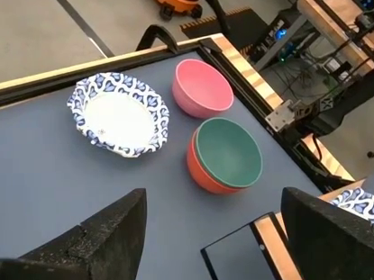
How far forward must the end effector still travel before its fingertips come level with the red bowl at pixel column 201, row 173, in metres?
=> 0.396 metres ahead.
